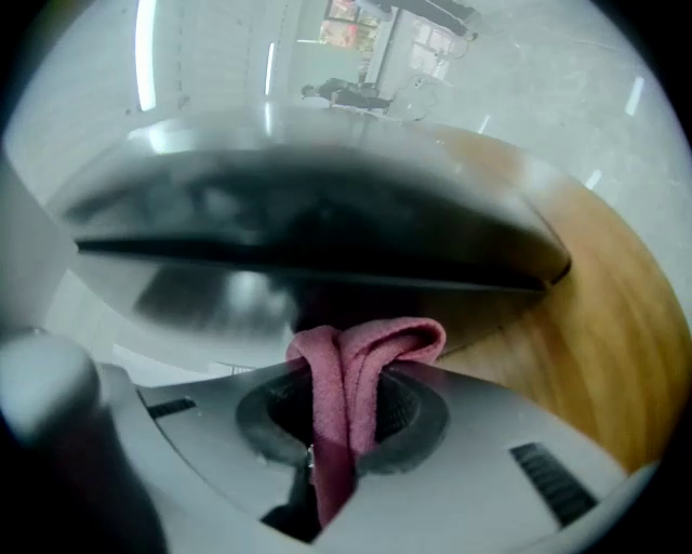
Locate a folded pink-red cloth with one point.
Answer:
[362,351]

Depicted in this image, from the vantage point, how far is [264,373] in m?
0.067
